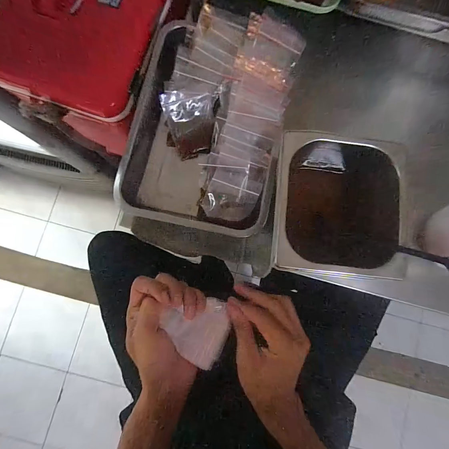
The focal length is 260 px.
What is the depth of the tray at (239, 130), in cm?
38.1
